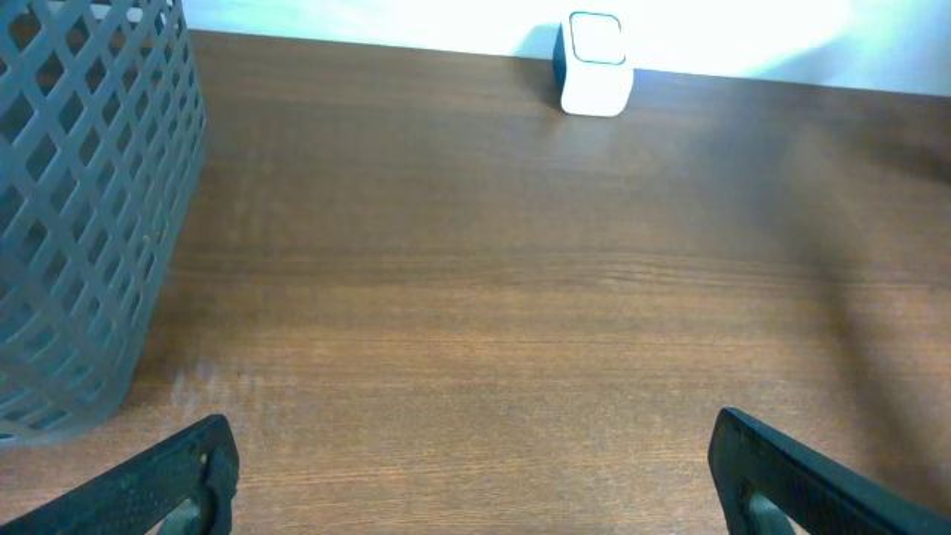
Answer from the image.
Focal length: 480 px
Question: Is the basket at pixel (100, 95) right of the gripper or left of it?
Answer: Relative to the gripper, the basket at pixel (100, 95) is on the left.

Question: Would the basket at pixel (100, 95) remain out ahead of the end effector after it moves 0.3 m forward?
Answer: nope

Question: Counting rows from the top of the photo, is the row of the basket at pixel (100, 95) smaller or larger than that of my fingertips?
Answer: The row number is smaller for the basket at pixel (100, 95).

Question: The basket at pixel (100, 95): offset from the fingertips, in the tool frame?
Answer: Measured from the fingertips in the gripper's frame, the basket at pixel (100, 95) lies 0.218 m to the left, 0.040 m up and 0.221 m forward.

